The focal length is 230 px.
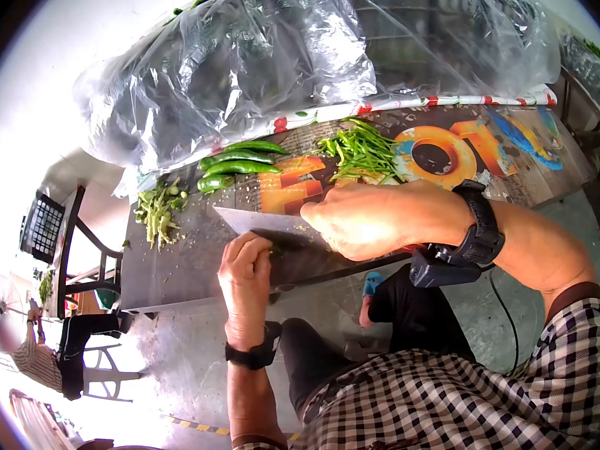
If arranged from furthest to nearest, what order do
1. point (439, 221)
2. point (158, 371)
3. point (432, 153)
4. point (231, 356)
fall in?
point (158, 371) → point (432, 153) → point (231, 356) → point (439, 221)

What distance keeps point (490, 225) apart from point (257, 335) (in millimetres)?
274

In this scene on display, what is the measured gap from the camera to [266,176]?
38.5 centimetres

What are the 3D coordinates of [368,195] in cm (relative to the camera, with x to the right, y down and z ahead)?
(5.3, -2.3, 17.4)

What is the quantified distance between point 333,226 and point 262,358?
0.695ft

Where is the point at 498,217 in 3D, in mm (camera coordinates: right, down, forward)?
(144, -7, 122)

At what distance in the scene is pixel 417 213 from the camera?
14.1cm

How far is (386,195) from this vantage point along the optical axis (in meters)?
0.161

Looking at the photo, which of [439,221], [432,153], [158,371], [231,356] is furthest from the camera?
[158,371]

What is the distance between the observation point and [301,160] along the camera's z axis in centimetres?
37.9

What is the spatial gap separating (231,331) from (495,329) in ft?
3.698

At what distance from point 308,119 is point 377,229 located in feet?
0.985

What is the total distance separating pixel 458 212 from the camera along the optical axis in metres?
0.132

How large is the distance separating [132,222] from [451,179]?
667 mm

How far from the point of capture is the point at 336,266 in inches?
11.43

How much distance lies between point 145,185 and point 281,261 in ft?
1.367

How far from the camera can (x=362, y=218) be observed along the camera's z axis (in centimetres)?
16.7

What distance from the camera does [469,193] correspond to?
138 millimetres

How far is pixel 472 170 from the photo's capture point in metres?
0.290

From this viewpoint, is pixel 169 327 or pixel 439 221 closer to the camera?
pixel 439 221

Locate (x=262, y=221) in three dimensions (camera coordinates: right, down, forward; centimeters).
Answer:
(-4.5, -0.4, 27.3)

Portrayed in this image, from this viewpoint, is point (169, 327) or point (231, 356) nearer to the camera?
point (231, 356)
